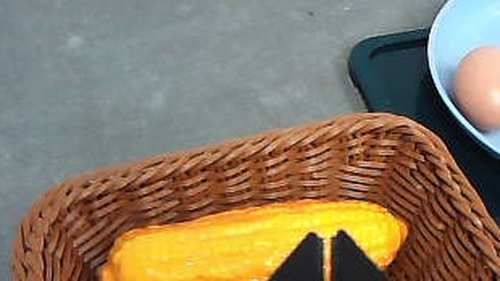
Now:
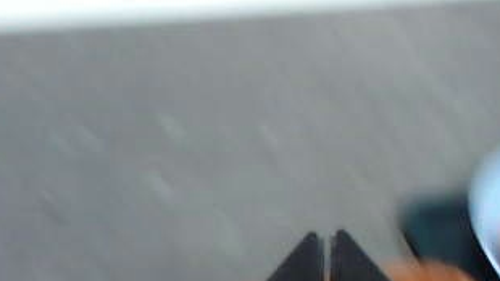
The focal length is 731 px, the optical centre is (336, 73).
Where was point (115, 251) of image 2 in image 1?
[21, 115]
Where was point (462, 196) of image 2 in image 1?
[412, 31]
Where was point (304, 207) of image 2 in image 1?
[236, 55]
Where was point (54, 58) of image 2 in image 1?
out of view
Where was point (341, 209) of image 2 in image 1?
[277, 54]
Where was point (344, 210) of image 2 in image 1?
[281, 56]
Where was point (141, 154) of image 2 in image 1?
[50, 8]
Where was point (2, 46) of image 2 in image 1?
out of view
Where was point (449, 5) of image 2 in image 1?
out of view
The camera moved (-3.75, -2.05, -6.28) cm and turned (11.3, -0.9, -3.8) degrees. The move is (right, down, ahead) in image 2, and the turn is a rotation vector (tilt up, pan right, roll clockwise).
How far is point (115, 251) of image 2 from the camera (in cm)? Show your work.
Same point in image 1: (21, 115)
Lens distortion: small
Corrected for the turn = (21, 115) rotated by (-11.3, 0.9, 3.8) degrees = (19, 241)
Parallax in x = 19 - 115 = -96 px
Pixels from centre = 19 - 336 = -317 px
Depth = (focal length * move right - pixels from centre * move ahead) / parallax = (731 * (-3.75) - (-317) * (-6.28)) / (-96) = (-2741.25 - 1990.76) / (-96) = -4732.01 / (-96) = 49.3 cm
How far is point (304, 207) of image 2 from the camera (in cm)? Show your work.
Same point in image 1: (236, 55)
Lens distortion: small
Corrected for the turn = (236, 55) rotated by (-11.3, 0.9, 3.8) degrees = (243, 194)
Parallax in x = 243 - 304 = -61 px
Pixels from centre = 243 - 336 = -93 px
Depth = (focal length * move right - pixels from centre * move ahead) / parallax = (731 * (-3.75) - (-93) * (-6.28)) / (-61) = (-2741.25 - 584.04) / (-61) = -3325.29 / (-61) = 54.5 cm
